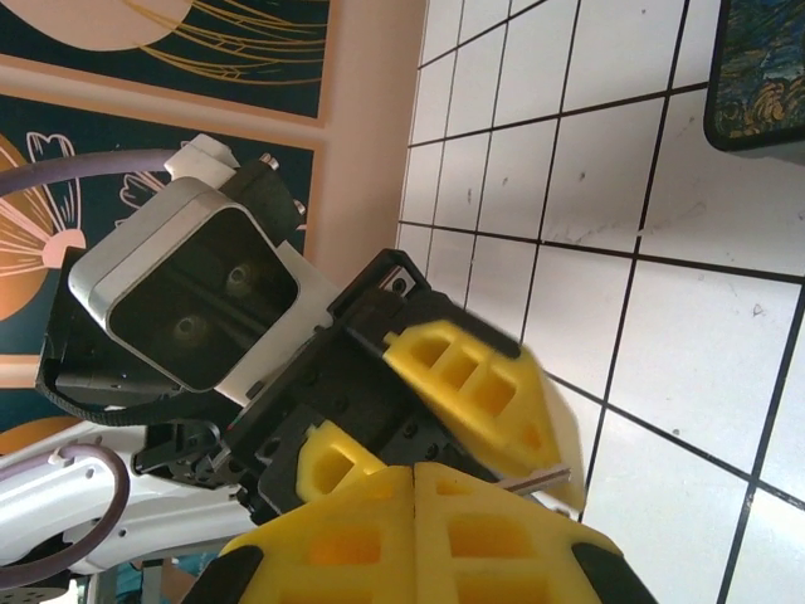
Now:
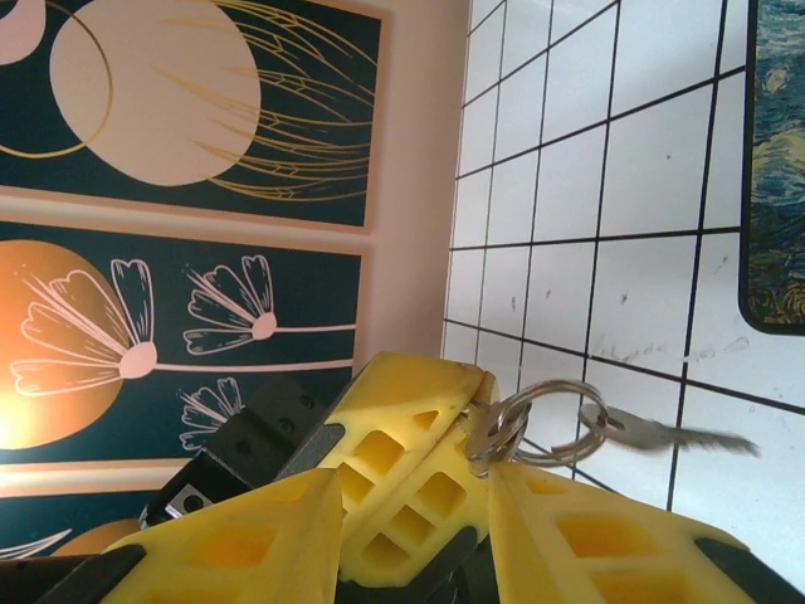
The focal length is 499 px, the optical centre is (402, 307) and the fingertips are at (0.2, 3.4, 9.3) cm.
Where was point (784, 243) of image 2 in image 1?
[763, 40]
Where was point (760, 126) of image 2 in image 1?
out of view
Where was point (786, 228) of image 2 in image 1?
[769, 20]
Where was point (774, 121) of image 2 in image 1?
out of view
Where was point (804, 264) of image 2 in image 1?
[782, 61]
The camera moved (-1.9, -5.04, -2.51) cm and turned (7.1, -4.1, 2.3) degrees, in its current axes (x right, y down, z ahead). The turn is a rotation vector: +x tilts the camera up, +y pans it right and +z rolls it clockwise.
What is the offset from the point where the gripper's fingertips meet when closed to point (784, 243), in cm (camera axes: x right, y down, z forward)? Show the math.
Match in image 1: (763, 40)
Lens distortion: small
Without the rotation = (763, 40) rotated by (-7.1, 4.1, -2.3) degrees = (786, 89)
Shift in y = 89 - 243 = -154 px
Pixels from centre = 89 - 307 = -218 px
Depth = (focal length * move down - pixels from centre * move ahead) / shift = (499 * (-5.04) - (-218) * (-2.51)) / (-154) = (-2514.96 - 547.18) / (-154) = -3062.14 / (-154) = 19.9 cm
Right of the camera ≈ 15.5 cm
Down from the camera ≈ -2.6 cm
From the fingertips = (right, down, depth) - fingertips = (15.5, -2.6, 19.9) - (0.2, 3.4, 9.3) = (15.3, -6.0, 10.6) cm
Would closing now pinch that exact spot? no
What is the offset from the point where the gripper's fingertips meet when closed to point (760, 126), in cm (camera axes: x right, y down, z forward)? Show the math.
Match in image 1: out of view, so can't triangulate
Depth by eye ≈ 20.7 cm
Right of the camera ≈ 15.1 cm
Down from the camera ≈ -7.6 cm
From the fingertips = (right, down, depth) - fingertips = (15.1, -7.6, 20.7) - (0.2, 3.4, 9.3) = (14.9, -11.0, 11.4) cm
Would closing now pinch that exact spot? no
